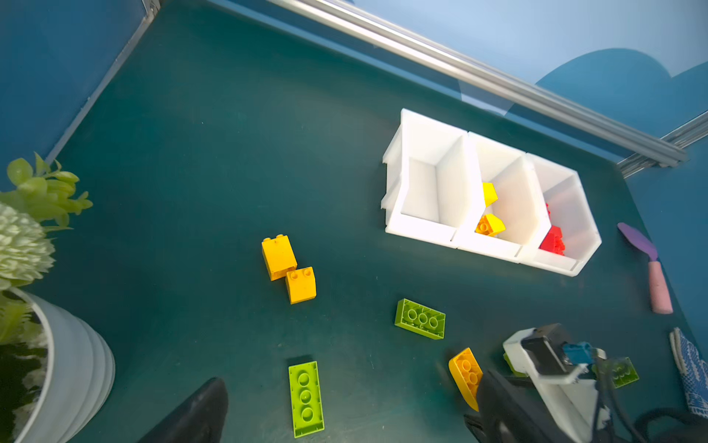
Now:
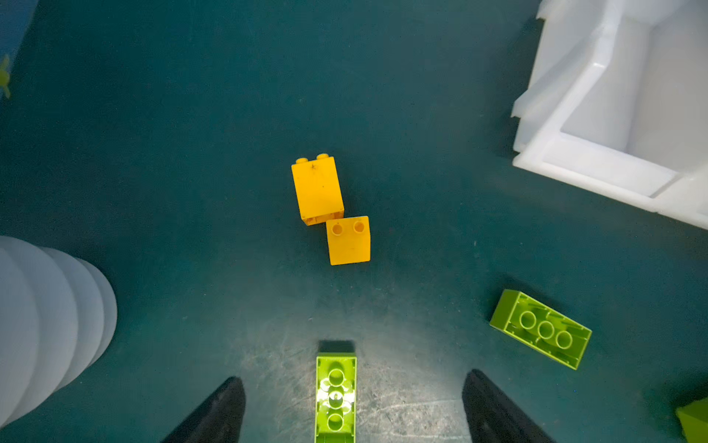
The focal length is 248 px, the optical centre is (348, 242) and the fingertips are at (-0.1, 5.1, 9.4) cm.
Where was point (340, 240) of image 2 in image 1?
[296, 283]
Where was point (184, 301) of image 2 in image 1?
[178, 350]
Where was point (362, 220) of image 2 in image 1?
[309, 269]
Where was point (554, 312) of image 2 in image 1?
[425, 307]
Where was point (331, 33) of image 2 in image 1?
[275, 169]
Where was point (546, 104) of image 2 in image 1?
[392, 201]
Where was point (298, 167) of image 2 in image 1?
[265, 243]
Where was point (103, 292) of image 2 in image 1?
[105, 349]
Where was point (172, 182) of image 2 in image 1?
[168, 263]
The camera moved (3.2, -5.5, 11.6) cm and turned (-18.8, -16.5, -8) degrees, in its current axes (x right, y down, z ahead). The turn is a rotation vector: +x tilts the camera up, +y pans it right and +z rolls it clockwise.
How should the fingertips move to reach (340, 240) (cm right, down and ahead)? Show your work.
In image 1: (296, 283)
Lens distortion: small, but non-square pixels can throw off triangulation
Depth: about 18.4 cm
Right of the camera = (x - centre x) * depth / focal length = (340 - 348) * 18.4 / 248 = -0.6 cm
Down from the camera = (y - centre y) * depth / focal length = (240 - 242) * 18.4 / 248 = -0.1 cm
Offset = (right, down, depth) - fingertips = (-0.6, -0.1, 18.4) - (-0.1, 5.1, 9.4) = (-0.5, -5.2, 9.0) cm
Would the fingertips close on that exact spot? no
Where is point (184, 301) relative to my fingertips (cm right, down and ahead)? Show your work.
In image 1: (178, 350)
Lens distortion: small
Without the rotation = (178, 350) rotated by (18.8, 16.5, 8) degrees = (269, 239)
Disparity in x = 269 - 184 = 85 px
Pixels from centre = 269 - 348 = -79 px
Depth = (focal length * move right - pixels from centre * move ahead) / disparity = (248 * 3.2 - (-79) * 11.6) / 85 = (793.6 - (-916.4)) / 85 = 1710 / 85 = 20.1 cm
Right of the camera: about -13.3 cm
Down from the camera: about 4.4 cm
Offset = (right, down, depth) - fingertips = (-13.3, 4.4, 20.1) - (-0.1, 5.1, 9.4) = (-13.2, -0.7, 10.7) cm
Would the fingertips close on that exact spot? no
